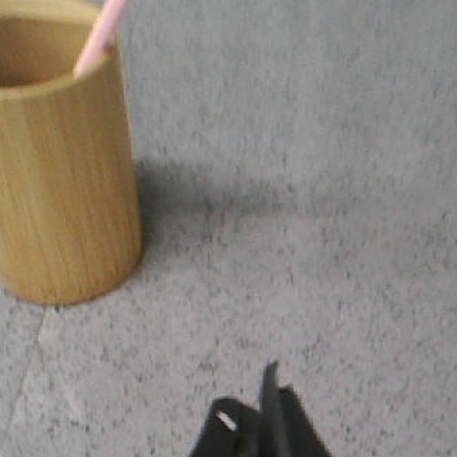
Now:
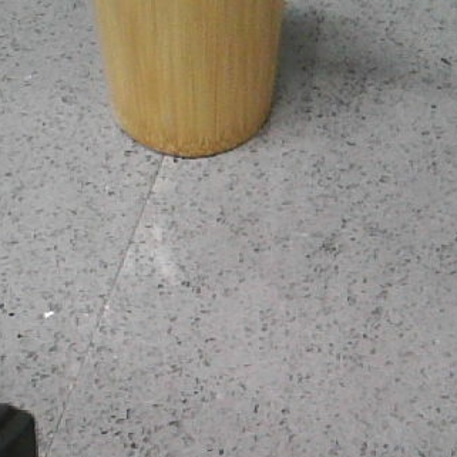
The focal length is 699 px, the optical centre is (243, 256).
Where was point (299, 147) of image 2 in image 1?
[171, 280]
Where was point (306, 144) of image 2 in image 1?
[177, 276]
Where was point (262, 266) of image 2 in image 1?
[146, 394]
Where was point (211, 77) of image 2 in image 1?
[75, 233]
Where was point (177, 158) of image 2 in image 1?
[58, 308]
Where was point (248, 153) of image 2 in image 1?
[125, 292]
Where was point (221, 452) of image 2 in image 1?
out of view
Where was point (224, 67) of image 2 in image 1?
[85, 223]
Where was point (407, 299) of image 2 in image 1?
hidden
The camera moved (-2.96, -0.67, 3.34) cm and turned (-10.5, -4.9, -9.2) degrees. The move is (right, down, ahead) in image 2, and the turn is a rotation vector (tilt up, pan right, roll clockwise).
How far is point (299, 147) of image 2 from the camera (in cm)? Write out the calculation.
Match in image 1: (171, 280)
Lens distortion: small
With the camera's turn undone = (171, 280) rotated by (10.5, 4.9, 9.2) degrees = (238, 145)
Parallax in x = 238 - 299 = -61 px
Pixels from centre = 238 - 243 = -5 px
Depth = (focal length * move right - pixels from centre * move ahead) / parallax = (699 * (-2.96) - (-5) * 3.34) / (-61) = (-2069.04 - (-16.7)) / (-61) = -2052.34 / (-61) = 33.6 cm
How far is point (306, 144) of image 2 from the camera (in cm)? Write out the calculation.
Match in image 1: (177, 276)
Lens distortion: small
With the camera's turn undone = (177, 276) rotated by (10.5, 4.9, 9.2) degrees = (244, 142)
Parallax in x = 244 - 306 = -62 px
Pixels from centre = 244 - 243 = 1 px
Depth = (focal length * move right - pixels from centre * move ahead) / parallax = (699 * (-2.96) - 1 * 3.34) / (-62) = (-2069.04 - 3.34) / (-62) = -2072.38 / (-62) = 33.4 cm
